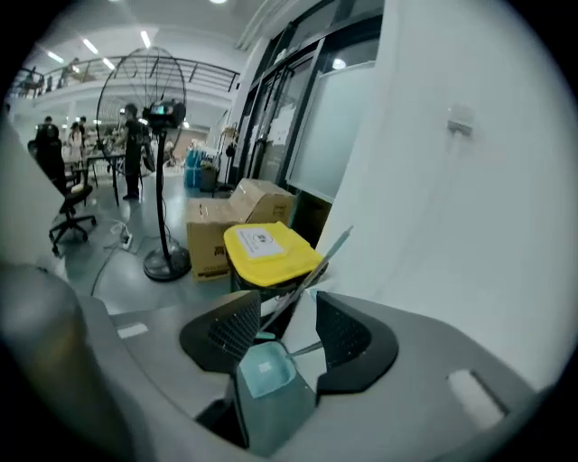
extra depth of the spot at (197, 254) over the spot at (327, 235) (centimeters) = 16
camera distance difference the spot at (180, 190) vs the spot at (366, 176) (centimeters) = 215
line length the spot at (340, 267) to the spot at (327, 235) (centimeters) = 16
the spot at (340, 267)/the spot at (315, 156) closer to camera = spot at (340, 267)
